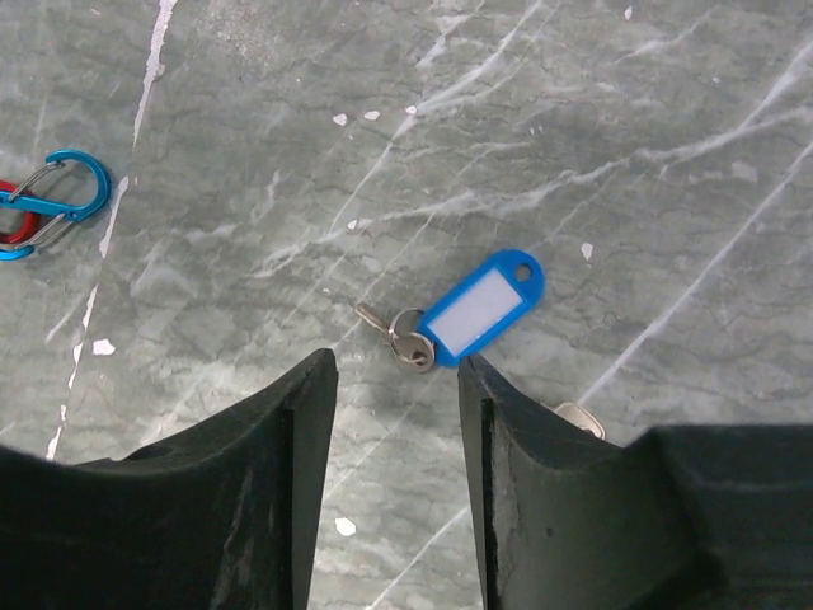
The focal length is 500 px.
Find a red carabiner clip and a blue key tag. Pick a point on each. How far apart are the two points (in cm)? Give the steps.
Red carabiner clip: at (29, 228), depth ≈ 17.9 cm
Blue key tag: at (503, 289), depth ≈ 16.7 cm
Difference across the image ≈ 17.0 cm
Depth difference = 17.9 − 16.7 = 1.2 cm
Distance = √(difference across the image² + depth difference²) = √(17.0² + 1.2²) = 17.0 cm
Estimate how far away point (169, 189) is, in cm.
17.6
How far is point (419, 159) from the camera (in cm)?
16.7
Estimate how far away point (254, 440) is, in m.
0.08
